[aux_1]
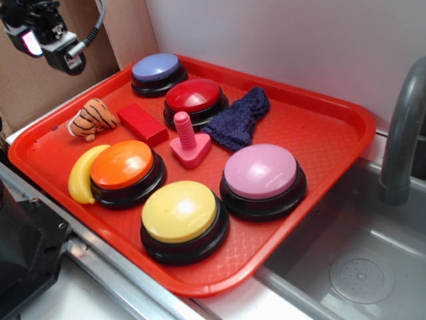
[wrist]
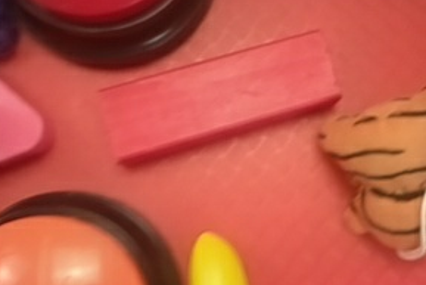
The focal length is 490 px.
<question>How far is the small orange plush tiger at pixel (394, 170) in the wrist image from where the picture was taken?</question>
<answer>The small orange plush tiger at pixel (394, 170) in the wrist image sits 16.9 cm from the camera.</answer>
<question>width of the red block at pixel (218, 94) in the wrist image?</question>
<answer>The red block at pixel (218, 94) in the wrist image is approximately 2.9 cm in width.</answer>
